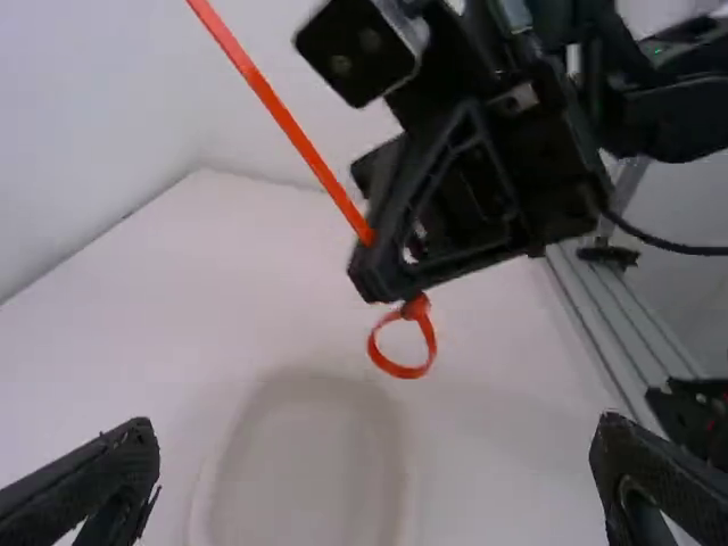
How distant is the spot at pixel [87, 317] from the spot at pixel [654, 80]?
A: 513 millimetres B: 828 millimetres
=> A
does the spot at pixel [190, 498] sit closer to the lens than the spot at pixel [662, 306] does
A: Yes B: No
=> A
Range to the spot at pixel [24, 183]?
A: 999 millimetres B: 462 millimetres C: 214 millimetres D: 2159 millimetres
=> B
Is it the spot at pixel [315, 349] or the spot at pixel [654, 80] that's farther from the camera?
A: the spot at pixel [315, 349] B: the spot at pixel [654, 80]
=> A
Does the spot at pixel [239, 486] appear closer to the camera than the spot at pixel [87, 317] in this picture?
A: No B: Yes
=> B
